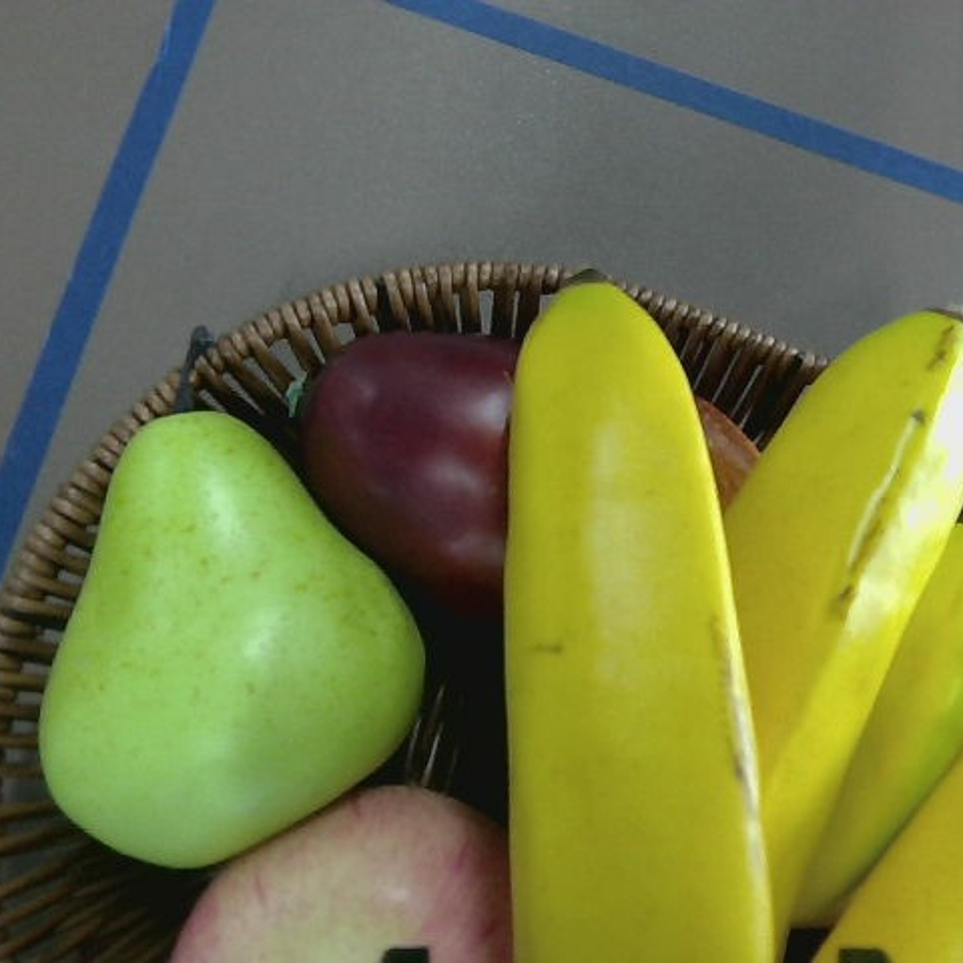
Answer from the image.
Is the basket located at (49,893) on the right-hand or left-hand side of the green pear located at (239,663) in this picture?
left
If a person carried the ridged yellow-green fruit located at (636,847) to the basket located at (49,893), would they be moving it farther from the camera or closer to the camera?
farther
is the red apple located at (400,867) left or right of the ridged yellow-green fruit located at (636,847) in this picture?
left
To bring the green pear over to the basket located at (49,893), does the robot need to move it down or up in the image?
down
